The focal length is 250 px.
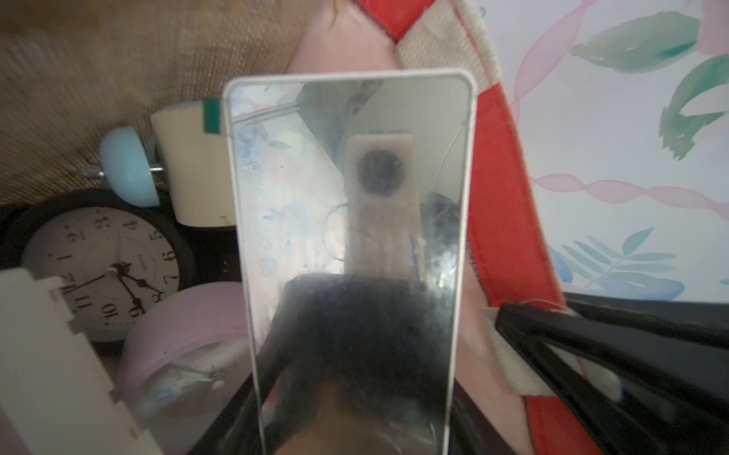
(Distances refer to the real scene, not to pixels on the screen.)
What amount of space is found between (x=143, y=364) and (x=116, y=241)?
72 millimetres

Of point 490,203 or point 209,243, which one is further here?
point 209,243

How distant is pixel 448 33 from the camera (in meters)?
0.115

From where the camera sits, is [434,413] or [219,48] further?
[219,48]

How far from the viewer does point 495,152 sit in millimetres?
122

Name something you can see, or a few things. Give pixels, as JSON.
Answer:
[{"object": "mirror-faced alarm clock", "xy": [351, 236]}]

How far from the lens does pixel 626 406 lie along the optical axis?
9.1cm

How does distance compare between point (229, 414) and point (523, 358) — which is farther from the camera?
point (523, 358)

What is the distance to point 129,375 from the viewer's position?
0.107m

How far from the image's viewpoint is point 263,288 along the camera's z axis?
0.233 feet

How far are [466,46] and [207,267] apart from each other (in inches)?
6.81

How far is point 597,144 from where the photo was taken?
30.9cm

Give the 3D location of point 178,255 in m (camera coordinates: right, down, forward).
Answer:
(-0.100, 0.013, 0.141)

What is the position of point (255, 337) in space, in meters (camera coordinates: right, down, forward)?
(-0.030, 0.029, 0.074)

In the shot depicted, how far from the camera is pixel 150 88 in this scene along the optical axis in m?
0.113

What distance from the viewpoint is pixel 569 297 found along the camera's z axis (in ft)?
0.341

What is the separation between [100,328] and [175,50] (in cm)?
14.4

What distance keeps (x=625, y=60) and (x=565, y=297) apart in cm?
30.9
